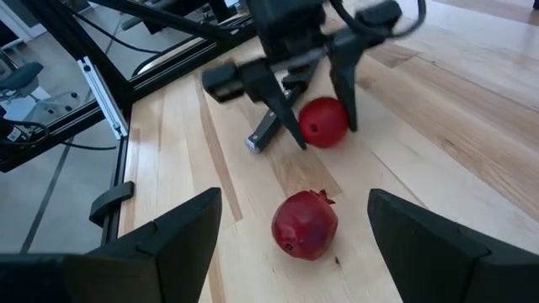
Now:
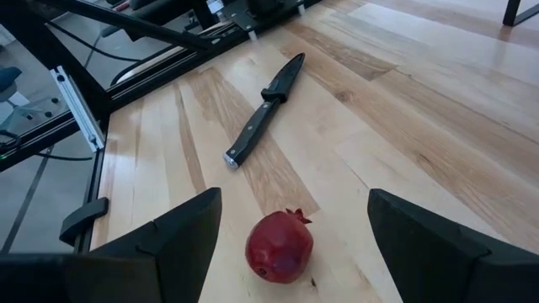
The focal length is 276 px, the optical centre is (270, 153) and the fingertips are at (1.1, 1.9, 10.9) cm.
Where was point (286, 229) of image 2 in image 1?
[312, 207]
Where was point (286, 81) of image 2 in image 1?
[307, 69]
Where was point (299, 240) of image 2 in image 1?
[324, 218]
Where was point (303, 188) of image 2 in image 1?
[325, 171]
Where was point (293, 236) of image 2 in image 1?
[318, 215]
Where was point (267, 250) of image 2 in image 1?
[294, 226]
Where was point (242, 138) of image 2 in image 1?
[264, 124]
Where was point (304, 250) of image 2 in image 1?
[330, 227]
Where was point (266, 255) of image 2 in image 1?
[293, 231]
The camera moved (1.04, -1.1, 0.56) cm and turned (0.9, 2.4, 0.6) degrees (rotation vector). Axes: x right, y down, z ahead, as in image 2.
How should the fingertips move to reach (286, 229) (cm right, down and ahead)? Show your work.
In image 1: (312, 207)
Lens distortion: small
With the camera's turn undone = (312, 207) rotated by (-0.9, -2.4, -0.6) degrees = (301, 211)
Shift in y = 211 - 229 = -18 px
Pixels from centre = 211 - 153 = 58 px
Depth = (focal length * move down - pixels from centre * move ahead) / shift = (276 * (-1.1) - 58 * 0.56) / (-18) = (-303.6 - 32.48) / (-18) = -336.08 / (-18) = 18.7 cm
Right of the camera = (x - centre x) * depth / focal length = (286 - 270) * 18.7 / 276 = 1.1 cm
Down from the camera = (y - centre y) * depth / focal length = (229 - 153) * 18.7 / 276 = 5.1 cm
From the fingertips = (right, down, depth) - fingertips = (1.1, 5.1, 18.7) - (1.1, 1.9, 10.9) = (0.0, 3.2, 7.8) cm
If I closed now, would that point be between the fingertips? no
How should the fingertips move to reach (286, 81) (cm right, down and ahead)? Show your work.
In image 1: (307, 69)
Lens distortion: small
With the camera's turn undone = (307, 69) rotated by (-0.9, -2.4, -0.6) degrees = (294, 74)
Shift in x = 294 - 286 = 8 px, too small to triangulate
Depth by eye ≈ 35.2 cm
Right of the camera = (x - centre x) * depth / focal length = (286 - 270) * 35.2 / 276 = 2.0 cm
Down from the camera = (y - centre y) * depth / focal length = (81 - 153) * 35.2 / 276 = -9.2 cm
From the fingertips = (right, down, depth) - fingertips = (2.0, -9.2, 35.2) - (1.1, 1.9, 10.9) = (0.9, -11.1, 24.3) cm
If I closed now, would that point be between the fingertips? no
